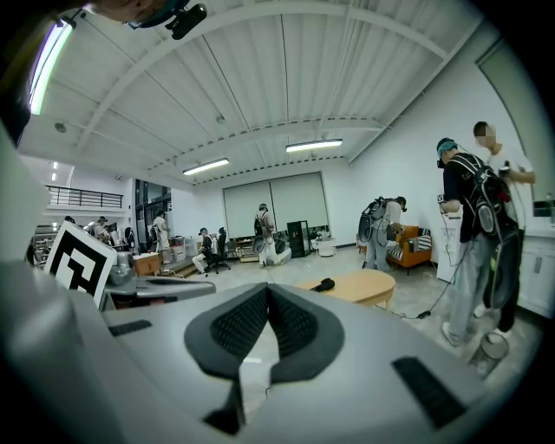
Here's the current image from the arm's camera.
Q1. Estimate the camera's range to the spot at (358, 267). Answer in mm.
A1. 2143 mm

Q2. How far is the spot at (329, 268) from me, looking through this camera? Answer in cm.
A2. 240.2 cm

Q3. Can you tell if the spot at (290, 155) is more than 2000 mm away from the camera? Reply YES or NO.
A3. YES

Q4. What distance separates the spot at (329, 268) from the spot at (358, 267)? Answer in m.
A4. 0.549 m

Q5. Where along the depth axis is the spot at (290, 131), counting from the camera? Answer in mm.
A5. 1969 mm

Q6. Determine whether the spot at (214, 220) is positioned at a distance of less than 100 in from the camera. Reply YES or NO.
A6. NO

